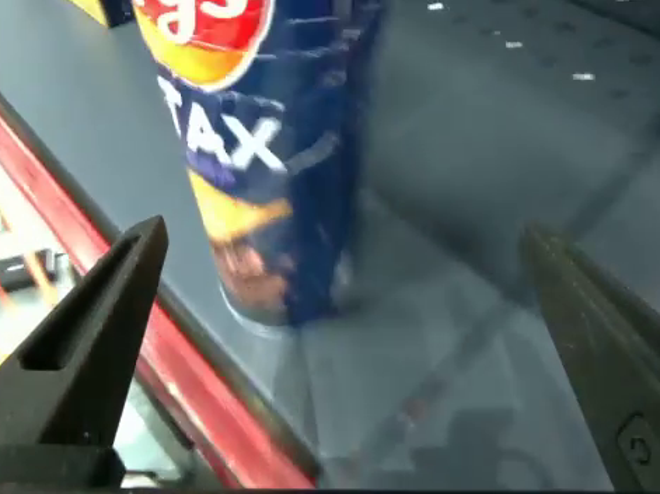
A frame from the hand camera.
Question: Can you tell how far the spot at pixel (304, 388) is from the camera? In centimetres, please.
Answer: 21.1 centimetres

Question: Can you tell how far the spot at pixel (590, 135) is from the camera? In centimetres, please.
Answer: 31.1 centimetres

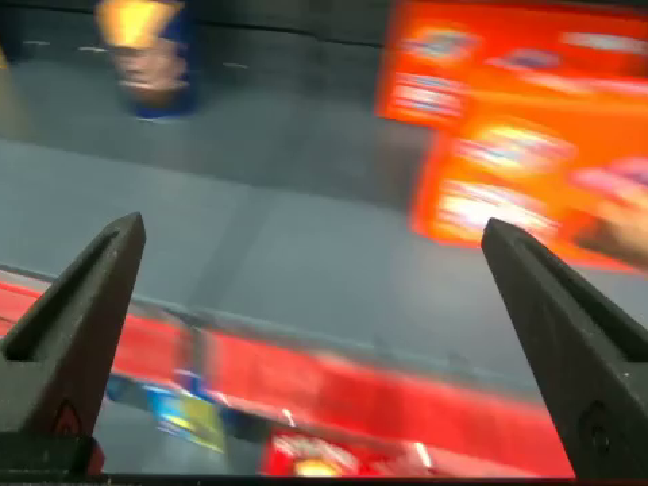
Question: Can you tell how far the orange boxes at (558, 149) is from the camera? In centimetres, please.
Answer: 23.8 centimetres

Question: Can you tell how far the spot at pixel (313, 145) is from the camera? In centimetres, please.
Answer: 36.8 centimetres

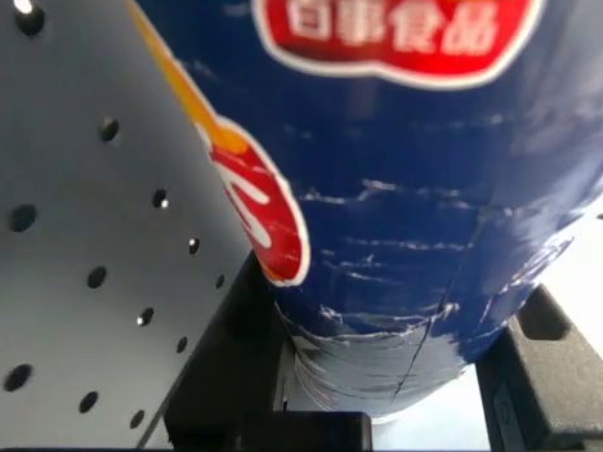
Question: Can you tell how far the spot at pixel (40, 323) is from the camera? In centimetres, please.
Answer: 9.3 centimetres

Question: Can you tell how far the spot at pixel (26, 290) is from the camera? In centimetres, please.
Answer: 8.8 centimetres

